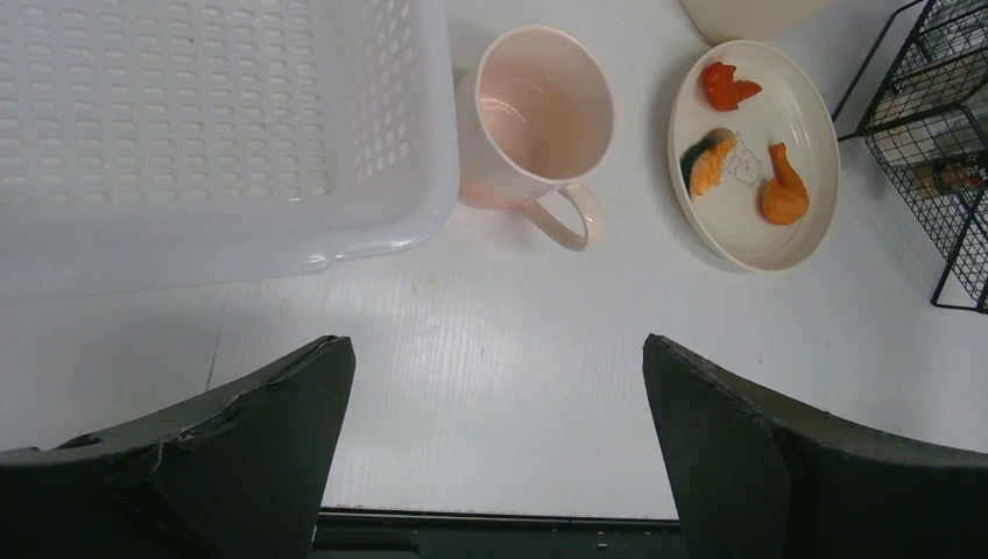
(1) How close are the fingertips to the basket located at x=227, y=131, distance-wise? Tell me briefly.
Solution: Right now, the basket located at x=227, y=131 is 228 millimetres from the gripper tips.
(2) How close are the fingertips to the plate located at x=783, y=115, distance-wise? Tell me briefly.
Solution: Right now, the plate located at x=783, y=115 is 444 millimetres from the gripper tips.
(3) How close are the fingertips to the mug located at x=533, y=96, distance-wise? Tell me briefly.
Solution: Right now, the mug located at x=533, y=96 is 225 millimetres from the gripper tips.
